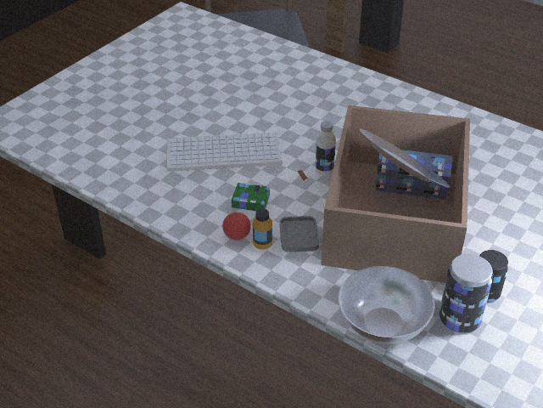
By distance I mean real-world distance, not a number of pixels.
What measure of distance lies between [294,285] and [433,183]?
1.451ft

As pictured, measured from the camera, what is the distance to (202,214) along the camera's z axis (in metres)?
1.953

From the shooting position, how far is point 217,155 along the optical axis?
2104mm

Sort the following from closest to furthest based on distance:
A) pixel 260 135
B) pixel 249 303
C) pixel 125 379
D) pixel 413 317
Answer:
pixel 413 317 < pixel 260 135 < pixel 125 379 < pixel 249 303

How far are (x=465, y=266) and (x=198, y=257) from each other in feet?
1.997

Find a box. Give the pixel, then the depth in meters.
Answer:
(250,196), 1.961 meters

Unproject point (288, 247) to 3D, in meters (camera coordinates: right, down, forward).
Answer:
(0.040, 0.101, 1.846)

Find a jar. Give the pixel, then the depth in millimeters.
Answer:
(466, 292), 1589 millimeters

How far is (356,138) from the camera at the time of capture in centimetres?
205.2

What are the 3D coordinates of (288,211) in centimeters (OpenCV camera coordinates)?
(4.1, 1.8, 196.2)

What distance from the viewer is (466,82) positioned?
13.489 ft

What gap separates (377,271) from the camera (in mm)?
1721

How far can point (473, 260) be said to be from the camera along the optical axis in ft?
5.308

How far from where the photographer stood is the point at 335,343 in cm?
283.7

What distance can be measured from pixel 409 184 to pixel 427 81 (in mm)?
2284

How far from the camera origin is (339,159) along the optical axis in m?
1.840

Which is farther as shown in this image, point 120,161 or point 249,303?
point 249,303

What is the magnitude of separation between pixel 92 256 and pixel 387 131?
1573 millimetres

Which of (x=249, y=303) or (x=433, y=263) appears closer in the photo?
(x=433, y=263)
